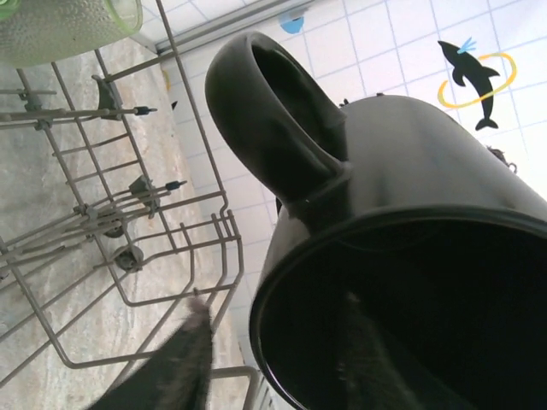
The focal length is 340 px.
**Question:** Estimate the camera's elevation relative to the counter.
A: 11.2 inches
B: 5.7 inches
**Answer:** A

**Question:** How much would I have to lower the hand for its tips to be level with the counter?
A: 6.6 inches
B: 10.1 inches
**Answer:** B

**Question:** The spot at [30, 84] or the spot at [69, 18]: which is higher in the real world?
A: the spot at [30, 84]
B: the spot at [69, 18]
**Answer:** B

